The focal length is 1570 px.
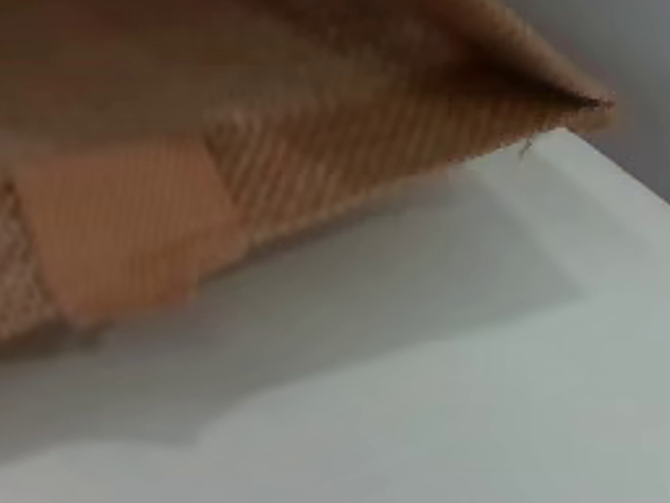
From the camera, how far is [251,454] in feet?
0.958

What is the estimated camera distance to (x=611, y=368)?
0.333 meters

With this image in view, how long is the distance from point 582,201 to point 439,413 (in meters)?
0.091

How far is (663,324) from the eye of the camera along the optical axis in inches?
13.73

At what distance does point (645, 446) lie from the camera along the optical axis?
316mm

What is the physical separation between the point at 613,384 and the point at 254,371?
0.251 ft

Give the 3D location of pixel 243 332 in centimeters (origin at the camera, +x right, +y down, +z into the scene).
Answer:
(-1.9, 1.7, 32.1)

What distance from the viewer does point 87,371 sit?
306 mm

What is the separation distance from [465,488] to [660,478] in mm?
41

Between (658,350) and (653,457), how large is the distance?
34 mm

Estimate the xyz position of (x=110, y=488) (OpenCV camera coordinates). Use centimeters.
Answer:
(-4.0, 4.2, 28.0)

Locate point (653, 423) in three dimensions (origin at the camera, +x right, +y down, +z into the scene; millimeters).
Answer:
(65, 35, 322)

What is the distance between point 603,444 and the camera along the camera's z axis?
1.031 feet

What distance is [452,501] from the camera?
0.961ft

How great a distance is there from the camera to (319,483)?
0.290m

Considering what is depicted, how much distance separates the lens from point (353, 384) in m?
0.312
